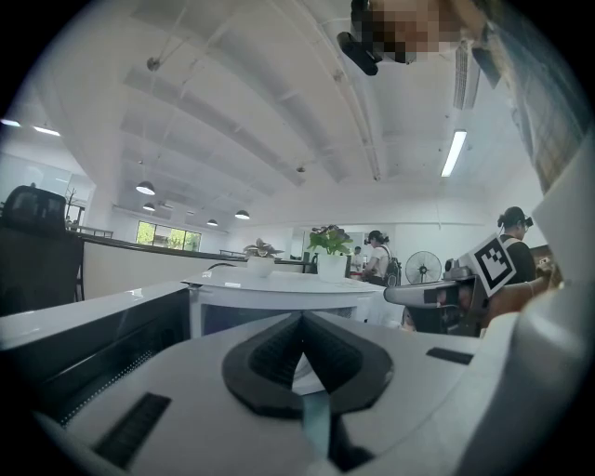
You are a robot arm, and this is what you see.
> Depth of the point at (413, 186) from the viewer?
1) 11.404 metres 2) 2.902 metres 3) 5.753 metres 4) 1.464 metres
2) 2.902 metres
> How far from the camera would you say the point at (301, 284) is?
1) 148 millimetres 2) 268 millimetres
2) 268 millimetres
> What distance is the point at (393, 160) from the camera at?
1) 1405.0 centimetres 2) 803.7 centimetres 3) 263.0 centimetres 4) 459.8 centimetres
3) 263.0 centimetres
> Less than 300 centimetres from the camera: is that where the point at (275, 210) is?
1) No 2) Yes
1) No
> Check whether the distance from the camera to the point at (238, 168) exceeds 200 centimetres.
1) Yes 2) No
1) Yes
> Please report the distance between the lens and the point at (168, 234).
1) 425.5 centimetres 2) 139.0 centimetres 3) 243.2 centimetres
1) 425.5 centimetres
